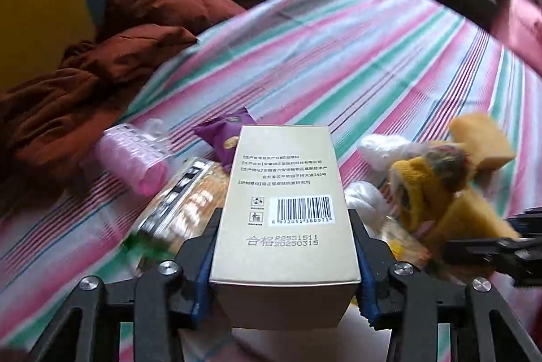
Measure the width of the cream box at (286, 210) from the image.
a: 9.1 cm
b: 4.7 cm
b

